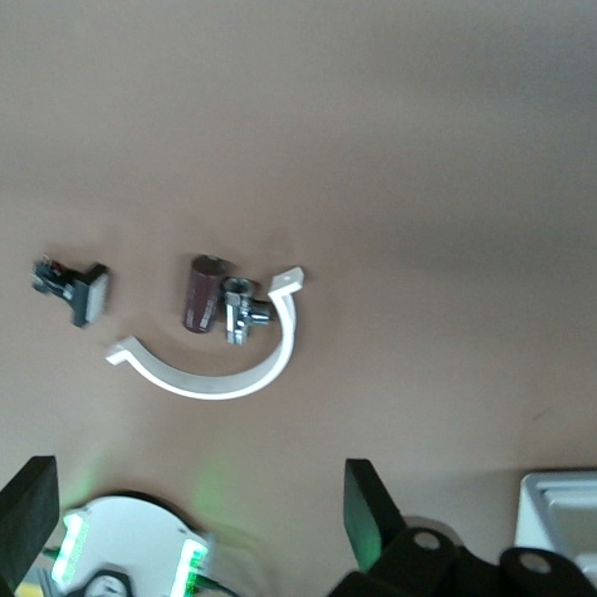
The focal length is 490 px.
Is the closest approach of the TCP's axis to the white C-shaped clip @ (186, 383) within 3 cm? Write 1 for yes and 0 for no.
Answer: 0
How far is the white C-shaped clip @ (186, 383) in front of your fingers, counting only the direction they point?
Answer: 30.0 cm
